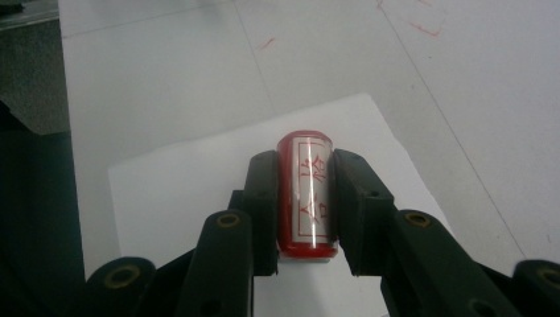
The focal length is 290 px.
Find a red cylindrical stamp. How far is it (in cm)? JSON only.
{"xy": [305, 234], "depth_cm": 8.4}
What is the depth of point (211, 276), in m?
0.052
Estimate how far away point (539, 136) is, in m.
0.161
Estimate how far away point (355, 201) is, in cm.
7.5
